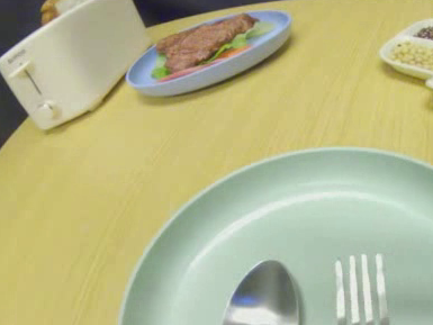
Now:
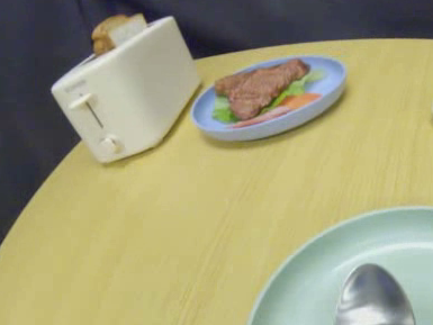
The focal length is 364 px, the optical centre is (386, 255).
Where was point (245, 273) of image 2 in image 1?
[150, 233]
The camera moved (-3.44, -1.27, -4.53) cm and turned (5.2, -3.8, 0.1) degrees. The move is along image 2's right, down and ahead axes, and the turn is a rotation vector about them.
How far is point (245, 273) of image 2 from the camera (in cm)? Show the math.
Match in image 1: (150, 233)
Lens distortion: too large to triangulate
Depth by eye ≈ 25.2 cm
